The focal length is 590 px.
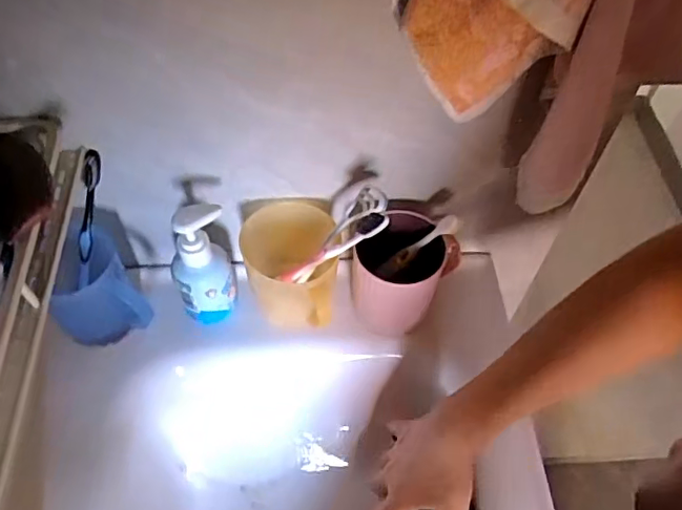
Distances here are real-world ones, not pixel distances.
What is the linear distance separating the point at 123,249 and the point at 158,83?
23.0cm

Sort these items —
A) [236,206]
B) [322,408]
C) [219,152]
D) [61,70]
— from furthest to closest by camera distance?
[322,408], [236,206], [219,152], [61,70]

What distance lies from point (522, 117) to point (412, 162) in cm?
9.7

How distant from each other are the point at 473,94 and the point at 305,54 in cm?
12.4

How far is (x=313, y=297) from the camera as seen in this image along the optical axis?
50.4 cm

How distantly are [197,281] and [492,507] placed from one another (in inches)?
13.14

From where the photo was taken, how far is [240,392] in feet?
1.969

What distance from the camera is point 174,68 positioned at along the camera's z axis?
42.7 centimetres

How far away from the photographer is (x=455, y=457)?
460 millimetres

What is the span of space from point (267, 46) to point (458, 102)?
0.141 meters

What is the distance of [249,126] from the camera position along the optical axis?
47.7 centimetres

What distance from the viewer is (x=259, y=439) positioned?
612mm

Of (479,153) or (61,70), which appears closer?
(61,70)

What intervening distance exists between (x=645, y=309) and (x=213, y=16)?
35.8 cm

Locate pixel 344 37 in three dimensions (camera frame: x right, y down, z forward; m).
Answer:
(0.002, -0.153, 0.424)

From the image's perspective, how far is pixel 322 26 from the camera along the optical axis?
1.361ft

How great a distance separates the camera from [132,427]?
1.906 feet

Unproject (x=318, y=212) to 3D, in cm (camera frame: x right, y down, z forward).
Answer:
(-2.1, -3.9, 54.8)

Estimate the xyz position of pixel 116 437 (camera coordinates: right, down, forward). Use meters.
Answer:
(-0.224, 0.182, 0.572)

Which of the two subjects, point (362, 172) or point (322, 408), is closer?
point (362, 172)

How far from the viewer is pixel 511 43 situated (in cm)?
39.1

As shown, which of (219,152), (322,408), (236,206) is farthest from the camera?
(322,408)

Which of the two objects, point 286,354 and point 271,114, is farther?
point 286,354
